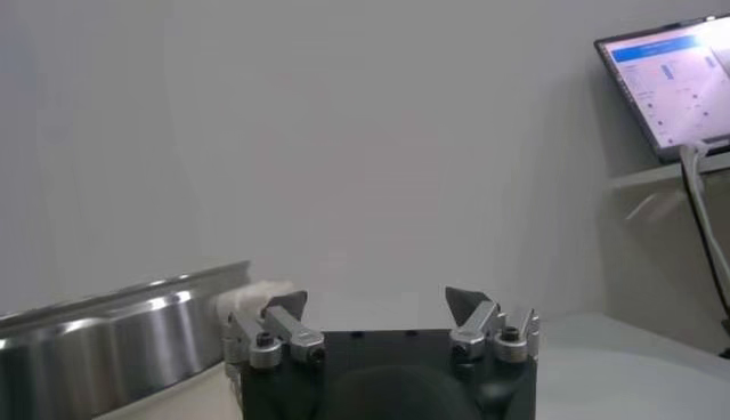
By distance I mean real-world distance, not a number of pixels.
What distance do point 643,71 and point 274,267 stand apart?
2.318ft

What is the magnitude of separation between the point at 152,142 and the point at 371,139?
39.9 centimetres

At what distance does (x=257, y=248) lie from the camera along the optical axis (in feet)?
2.235

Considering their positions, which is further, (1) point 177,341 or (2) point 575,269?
(2) point 575,269

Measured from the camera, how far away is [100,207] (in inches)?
26.70

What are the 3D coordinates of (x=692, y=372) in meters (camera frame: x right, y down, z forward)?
(0.324, 0.155, 0.370)

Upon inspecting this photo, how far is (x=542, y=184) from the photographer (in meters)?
0.664

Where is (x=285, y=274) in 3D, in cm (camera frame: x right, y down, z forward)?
(-14.6, 10.3, 67.0)

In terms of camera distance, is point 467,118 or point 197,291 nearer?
point 197,291

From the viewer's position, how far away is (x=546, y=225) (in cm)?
66.3

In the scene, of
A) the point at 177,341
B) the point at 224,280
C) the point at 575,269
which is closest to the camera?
the point at 177,341

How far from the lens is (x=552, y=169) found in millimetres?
665

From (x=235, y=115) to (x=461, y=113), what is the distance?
40.4cm

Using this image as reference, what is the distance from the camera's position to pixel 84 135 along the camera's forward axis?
0.679 meters

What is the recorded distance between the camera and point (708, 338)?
639 mm

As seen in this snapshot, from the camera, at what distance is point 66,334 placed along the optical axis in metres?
0.231

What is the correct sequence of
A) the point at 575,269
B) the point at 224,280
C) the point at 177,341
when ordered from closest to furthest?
1. the point at 177,341
2. the point at 224,280
3. the point at 575,269

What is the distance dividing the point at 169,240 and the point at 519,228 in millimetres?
630

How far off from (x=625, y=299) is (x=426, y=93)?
506mm

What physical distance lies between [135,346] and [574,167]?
690 mm

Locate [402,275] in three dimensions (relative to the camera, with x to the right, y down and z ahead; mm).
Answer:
(61, 104, 665)

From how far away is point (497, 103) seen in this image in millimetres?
667

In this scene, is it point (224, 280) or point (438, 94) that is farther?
point (438, 94)
